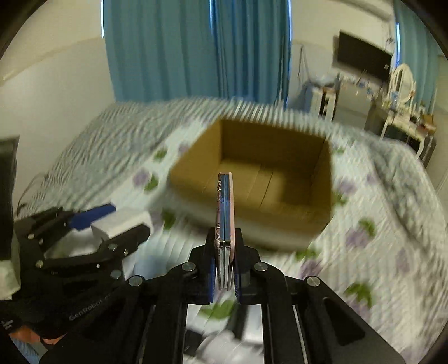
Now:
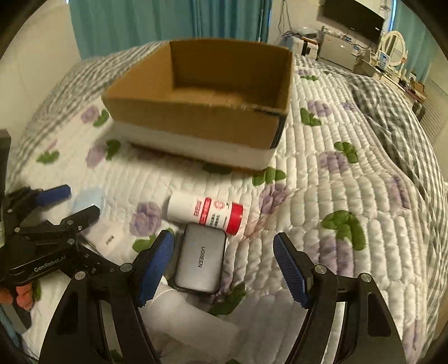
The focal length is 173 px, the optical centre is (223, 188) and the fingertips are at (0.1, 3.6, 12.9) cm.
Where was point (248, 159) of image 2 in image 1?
[292, 240]
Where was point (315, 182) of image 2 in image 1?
[344, 257]
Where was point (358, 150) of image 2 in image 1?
[377, 224]
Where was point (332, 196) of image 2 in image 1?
[356, 268]
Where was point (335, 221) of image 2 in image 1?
[357, 287]
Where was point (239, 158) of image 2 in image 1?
[285, 239]
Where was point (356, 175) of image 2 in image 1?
[375, 249]
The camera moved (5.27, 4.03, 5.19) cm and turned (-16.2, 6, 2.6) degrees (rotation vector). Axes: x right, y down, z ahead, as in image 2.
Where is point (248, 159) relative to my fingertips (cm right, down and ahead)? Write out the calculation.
In image 1: (292, 240)
Lens distortion: too large to triangulate
Estimated depth: about 18.8 cm
Right of the camera = (x - centre x) * depth / focal length = (248 - 223) * 18.8 / 173 = 2.7 cm
Down from the camera = (y - centre y) * depth / focal length = (159 - 188) * 18.8 / 173 = -3.2 cm
Offset = (right, down, depth) - fingertips = (2.7, -3.2, 18.8) - (0.1, 3.6, 12.9) = (2.6, -6.8, 5.9) cm
Would the fingertips close on that exact spot? no
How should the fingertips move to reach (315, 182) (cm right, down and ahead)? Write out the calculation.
In image 1: (344, 257)
Lens distortion: too large to triangulate
Estimated depth: about 18.8 cm
Right of the camera: about 11.1 cm
Down from the camera: about -0.6 cm
Offset = (right, down, depth) - fingertips = (11.1, -0.6, 18.8) - (0.1, 3.6, 12.9) = (11.0, -4.2, 5.9) cm
Would the fingertips close on that exact spot? no
